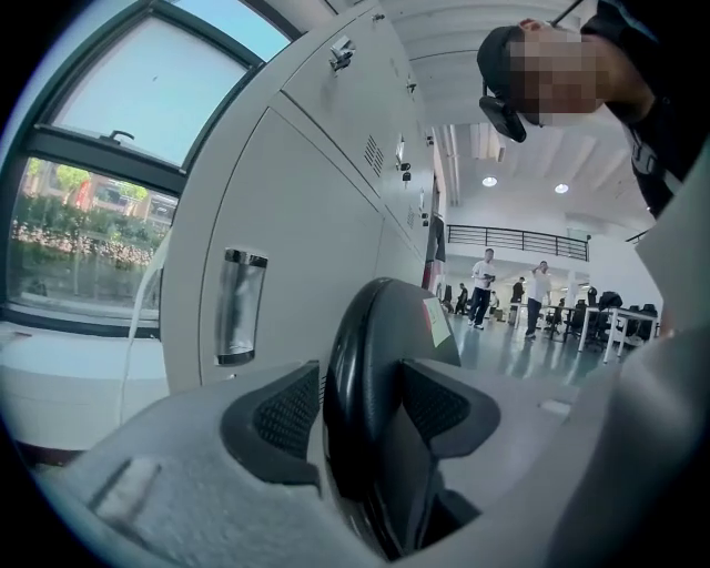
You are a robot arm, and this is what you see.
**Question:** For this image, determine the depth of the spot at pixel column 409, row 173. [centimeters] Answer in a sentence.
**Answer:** Along the camera's viewing axis, the spot at pixel column 409, row 173 is 36.4 cm out.

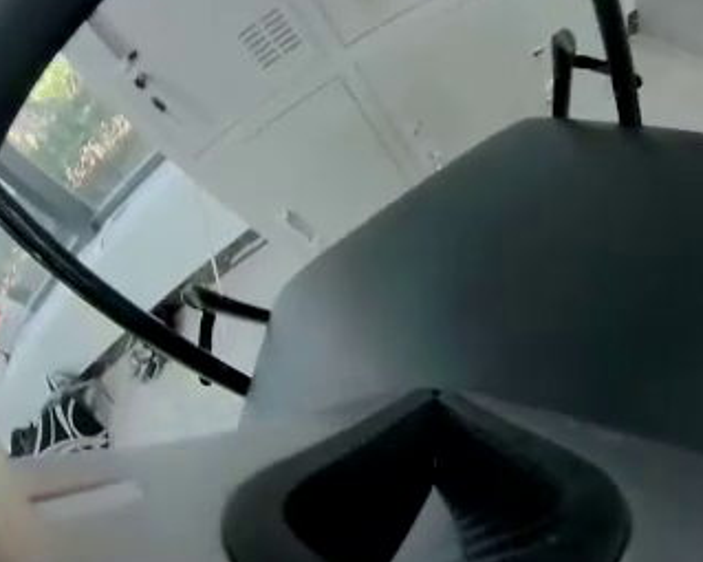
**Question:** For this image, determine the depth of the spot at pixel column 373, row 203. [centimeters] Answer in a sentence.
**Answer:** Along the camera's viewing axis, the spot at pixel column 373, row 203 is 66.2 cm out.

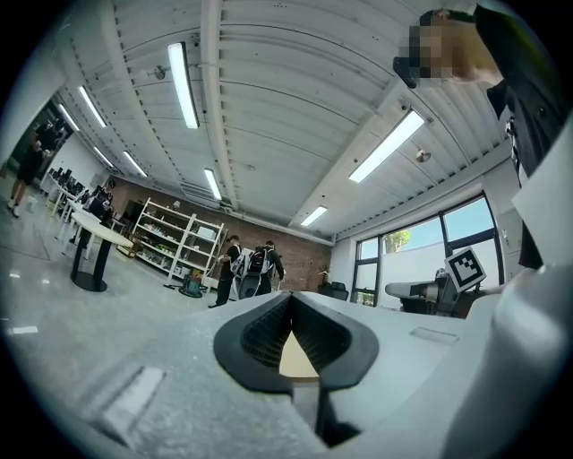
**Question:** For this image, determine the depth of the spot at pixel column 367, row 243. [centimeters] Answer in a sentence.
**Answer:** Along the camera's viewing axis, the spot at pixel column 367, row 243 is 357.4 cm out.

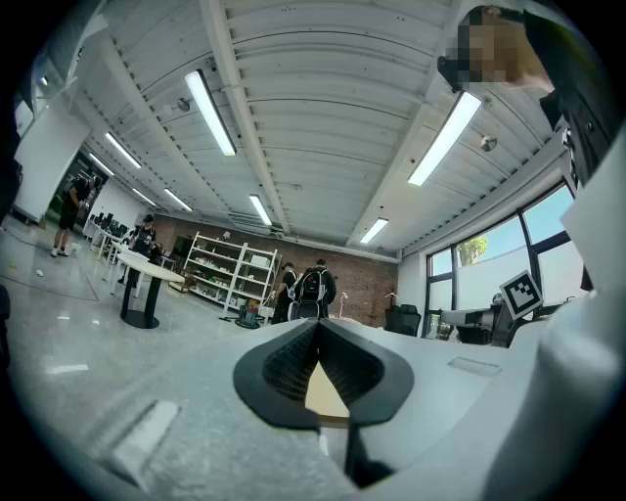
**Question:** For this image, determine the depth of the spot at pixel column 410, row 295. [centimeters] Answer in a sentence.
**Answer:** Along the camera's viewing axis, the spot at pixel column 410, row 295 is 341.4 cm out.

